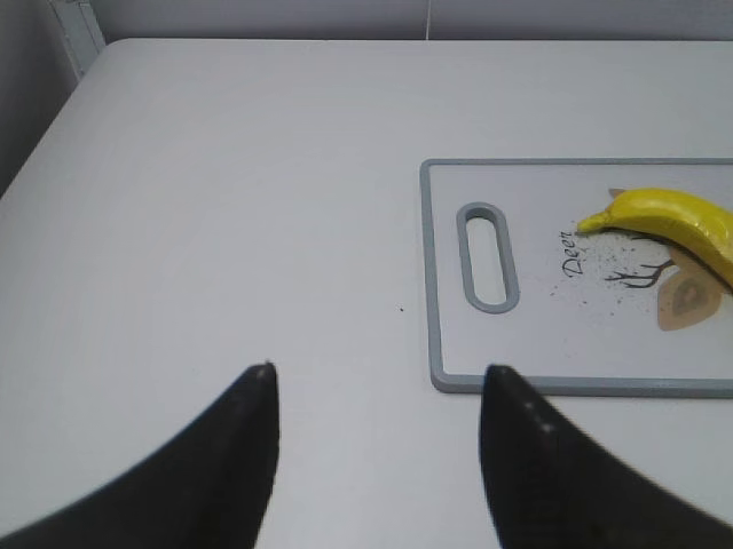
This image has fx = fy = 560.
I want to know the distance between the gripper fingertips and the board @ [538, 343].
[A] 29.0 centimeters
[B] 76.8 centimeters
[C] 125.0 centimeters
[D] 47.2 centimeters
A
